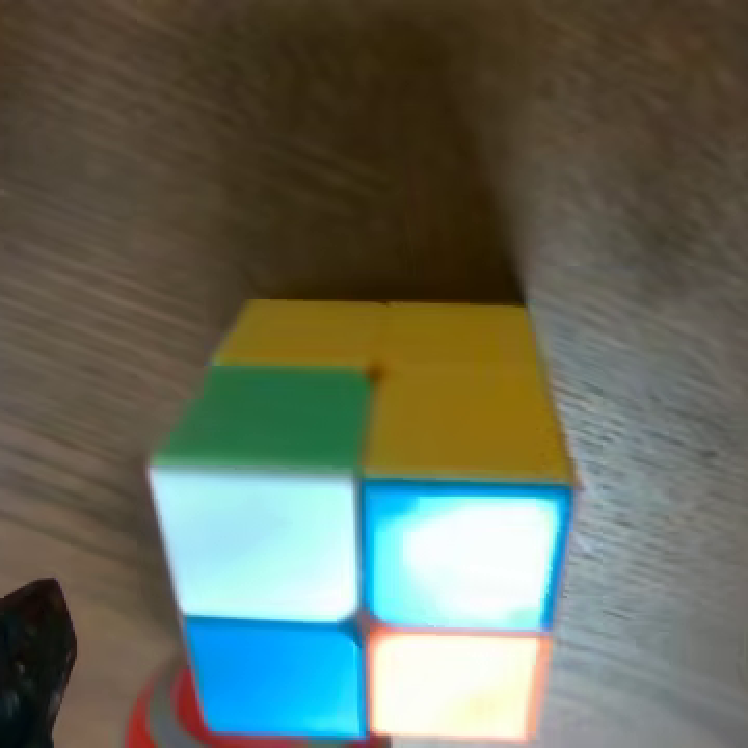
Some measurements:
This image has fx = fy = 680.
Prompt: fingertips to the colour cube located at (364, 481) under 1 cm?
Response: no

